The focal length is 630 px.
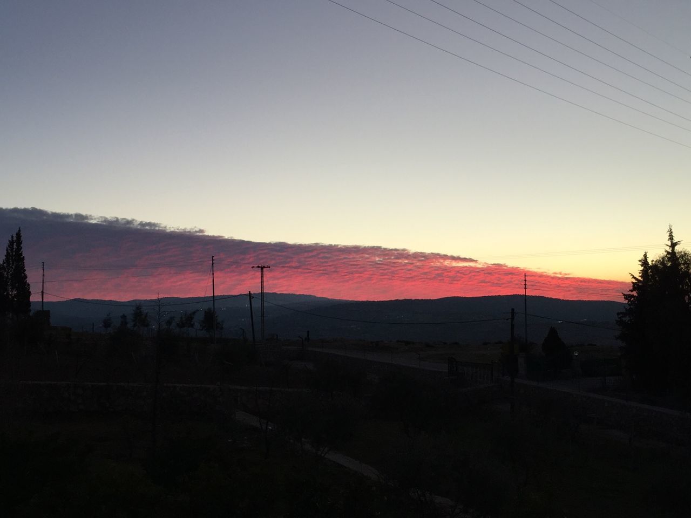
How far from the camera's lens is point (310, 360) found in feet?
179

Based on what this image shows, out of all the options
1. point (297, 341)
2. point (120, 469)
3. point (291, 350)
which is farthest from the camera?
point (297, 341)

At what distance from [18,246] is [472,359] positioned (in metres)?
46.9

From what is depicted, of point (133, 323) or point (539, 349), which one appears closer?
point (539, 349)

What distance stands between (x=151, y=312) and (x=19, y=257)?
4816 cm

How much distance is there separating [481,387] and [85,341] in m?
28.7

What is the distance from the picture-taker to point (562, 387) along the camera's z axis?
3419 centimetres

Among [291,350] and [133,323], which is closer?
[291,350]

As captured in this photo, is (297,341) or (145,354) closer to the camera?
(145,354)

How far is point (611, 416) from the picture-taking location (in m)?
28.7

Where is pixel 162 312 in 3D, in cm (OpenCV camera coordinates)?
(-617, 181, 2119)

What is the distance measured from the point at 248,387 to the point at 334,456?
1071 cm

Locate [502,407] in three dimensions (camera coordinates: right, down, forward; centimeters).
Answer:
(824, 779, 3297)

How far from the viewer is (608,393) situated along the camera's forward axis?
105 feet

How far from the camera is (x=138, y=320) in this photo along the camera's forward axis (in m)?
66.6

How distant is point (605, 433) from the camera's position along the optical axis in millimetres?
27328

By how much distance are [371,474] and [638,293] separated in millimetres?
23834

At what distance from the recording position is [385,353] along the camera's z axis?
61.9 m

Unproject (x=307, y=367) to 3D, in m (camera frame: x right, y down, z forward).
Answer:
(-2.74, 7.78, 45.28)

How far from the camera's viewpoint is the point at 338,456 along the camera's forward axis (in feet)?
66.1

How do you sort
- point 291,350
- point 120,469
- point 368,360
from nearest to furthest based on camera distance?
point 120,469 < point 368,360 < point 291,350

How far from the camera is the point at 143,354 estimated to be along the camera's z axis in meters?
40.5

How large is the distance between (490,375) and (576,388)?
5.73 metres
